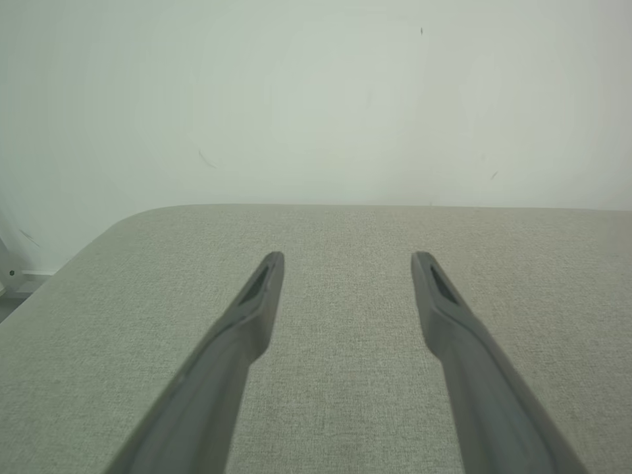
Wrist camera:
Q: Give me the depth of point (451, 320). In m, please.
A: 0.076 m
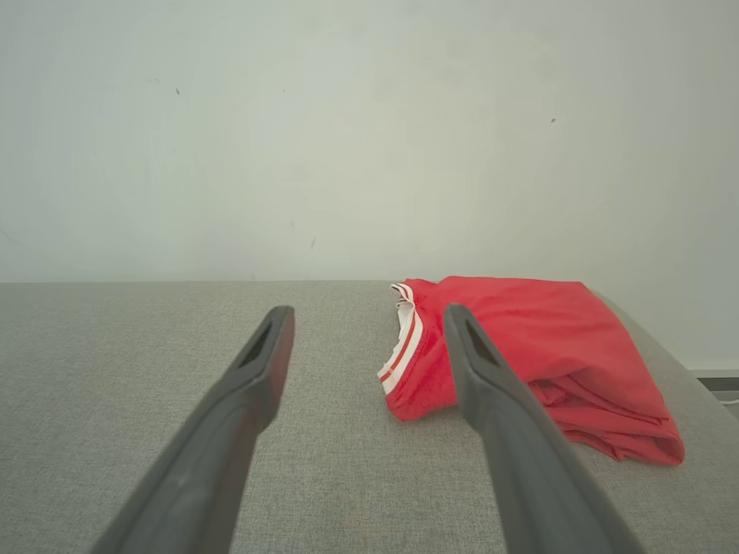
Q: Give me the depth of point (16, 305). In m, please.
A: 0.469 m
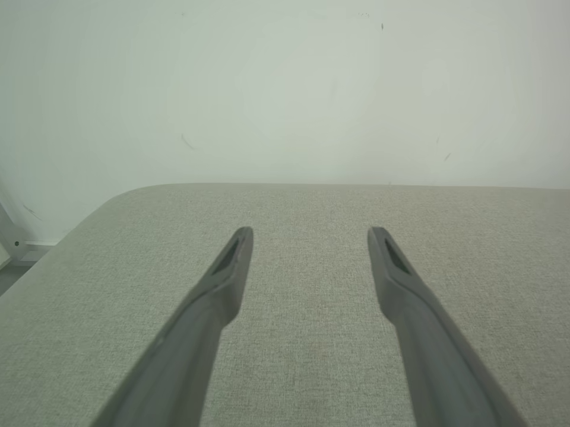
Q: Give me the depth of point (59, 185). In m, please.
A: 0.695 m
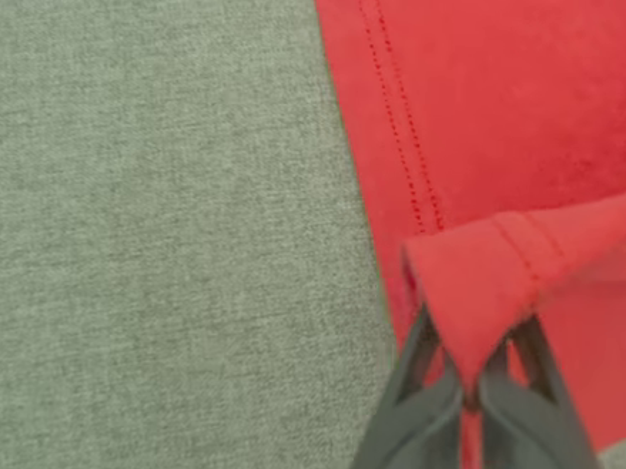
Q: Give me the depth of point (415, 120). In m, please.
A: 0.177 m
